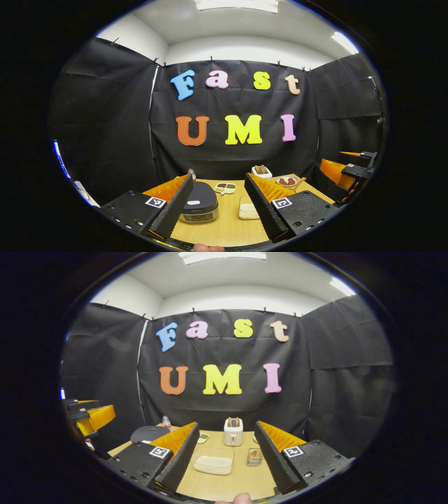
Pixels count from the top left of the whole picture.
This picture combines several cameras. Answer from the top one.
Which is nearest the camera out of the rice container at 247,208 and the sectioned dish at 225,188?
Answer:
rice container
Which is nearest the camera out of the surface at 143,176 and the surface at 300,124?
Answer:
surface at 143,176
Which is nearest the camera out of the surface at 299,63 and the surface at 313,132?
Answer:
surface at 313,132
